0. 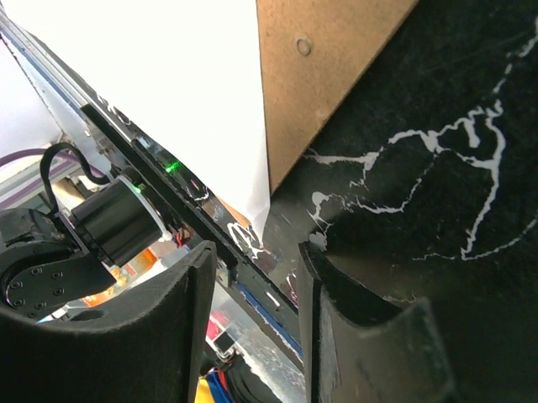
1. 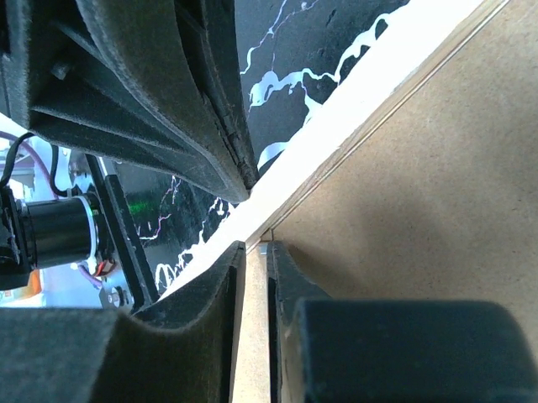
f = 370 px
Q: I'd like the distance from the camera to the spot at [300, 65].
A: Approx. 14.7 centimetres.
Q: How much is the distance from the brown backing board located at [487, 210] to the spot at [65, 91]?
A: Approx. 12.0 centimetres.
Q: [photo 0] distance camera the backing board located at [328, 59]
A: Approx. 7.5 centimetres.
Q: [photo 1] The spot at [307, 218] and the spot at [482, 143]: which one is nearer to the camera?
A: The spot at [482, 143].
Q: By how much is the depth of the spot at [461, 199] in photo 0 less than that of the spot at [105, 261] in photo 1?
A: 27.3 centimetres.
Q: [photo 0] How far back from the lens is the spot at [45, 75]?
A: Approx. 38.0 centimetres.
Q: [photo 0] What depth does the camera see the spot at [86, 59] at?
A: Approx. 20.7 centimetres.
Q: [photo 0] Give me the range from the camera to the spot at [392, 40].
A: Approx. 6.5 centimetres.
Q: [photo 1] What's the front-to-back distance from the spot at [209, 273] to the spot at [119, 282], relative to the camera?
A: Approx. 23.4 centimetres.
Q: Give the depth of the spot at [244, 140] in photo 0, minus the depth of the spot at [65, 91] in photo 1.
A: 2.1 centimetres.
